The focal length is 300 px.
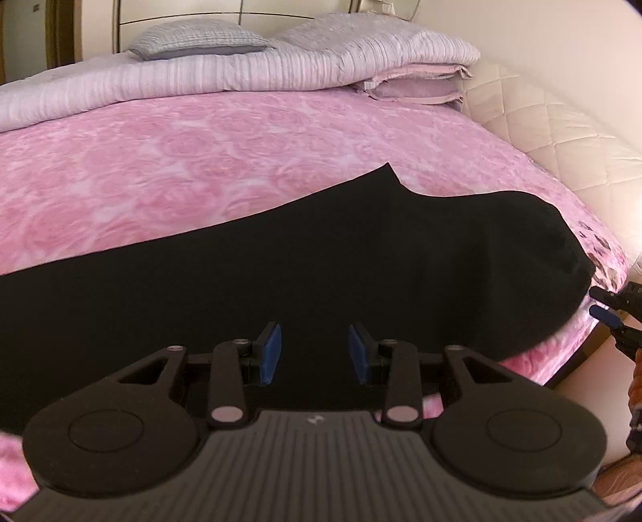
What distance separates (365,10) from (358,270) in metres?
2.101

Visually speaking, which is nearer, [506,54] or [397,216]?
[397,216]

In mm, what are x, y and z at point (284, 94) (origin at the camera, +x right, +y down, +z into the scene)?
(-86, -445, 735)

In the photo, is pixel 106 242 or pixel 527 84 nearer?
pixel 106 242

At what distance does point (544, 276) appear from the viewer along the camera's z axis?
0.308 meters

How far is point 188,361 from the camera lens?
0.088 m

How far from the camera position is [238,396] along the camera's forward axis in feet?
0.221

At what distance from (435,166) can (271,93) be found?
48.2 cm

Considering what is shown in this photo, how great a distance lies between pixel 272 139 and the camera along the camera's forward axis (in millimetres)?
527

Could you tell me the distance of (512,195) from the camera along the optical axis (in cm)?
39.6

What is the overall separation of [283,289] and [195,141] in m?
0.376

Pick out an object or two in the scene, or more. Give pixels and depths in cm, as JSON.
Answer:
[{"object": "folded lilac striped duvet", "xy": [240, 76], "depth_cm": 67.6}, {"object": "pink flowered bed", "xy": [180, 160], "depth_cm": 43.2}, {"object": "long black garment", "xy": [321, 273], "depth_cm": 28.0}, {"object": "quilted cream headboard", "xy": [541, 128], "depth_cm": 69.4}]

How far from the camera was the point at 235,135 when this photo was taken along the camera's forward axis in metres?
0.524

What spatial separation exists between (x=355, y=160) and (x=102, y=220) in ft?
1.358

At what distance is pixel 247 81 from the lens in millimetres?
692

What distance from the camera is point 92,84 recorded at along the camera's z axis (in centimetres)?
52.4

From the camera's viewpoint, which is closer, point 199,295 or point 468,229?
point 199,295

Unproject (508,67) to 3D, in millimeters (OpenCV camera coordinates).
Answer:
(725, -718, 791)
